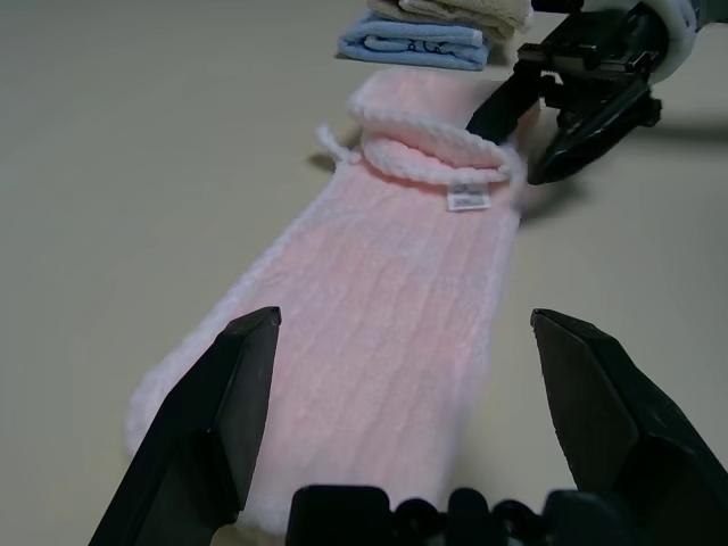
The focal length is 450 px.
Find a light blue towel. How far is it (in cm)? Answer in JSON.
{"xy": [378, 39], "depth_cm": 50.4}
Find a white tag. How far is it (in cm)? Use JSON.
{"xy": [463, 196], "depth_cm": 28.6}
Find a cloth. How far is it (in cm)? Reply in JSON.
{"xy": [382, 279], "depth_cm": 22.7}
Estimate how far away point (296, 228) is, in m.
0.269
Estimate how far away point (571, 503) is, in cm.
6.3
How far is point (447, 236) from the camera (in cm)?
25.6
